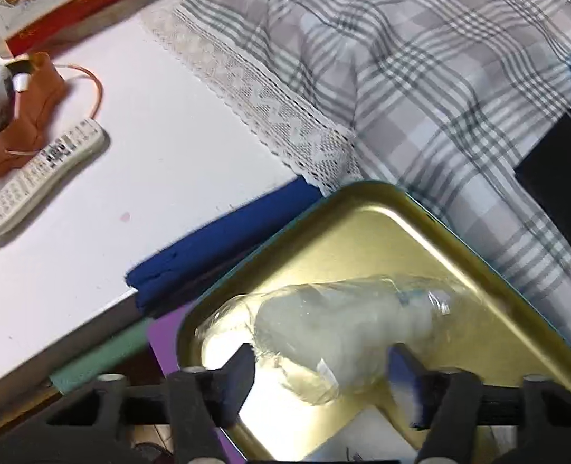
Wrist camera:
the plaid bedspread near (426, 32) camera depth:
0.31 m
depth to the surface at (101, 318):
0.31 m
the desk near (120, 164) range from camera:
0.37 m
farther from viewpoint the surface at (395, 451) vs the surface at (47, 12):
the surface at (47, 12)
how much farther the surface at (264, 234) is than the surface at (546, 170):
0.10 m
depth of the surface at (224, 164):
0.36 m
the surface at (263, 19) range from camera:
0.39 m
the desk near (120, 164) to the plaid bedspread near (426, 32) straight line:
0.32 m
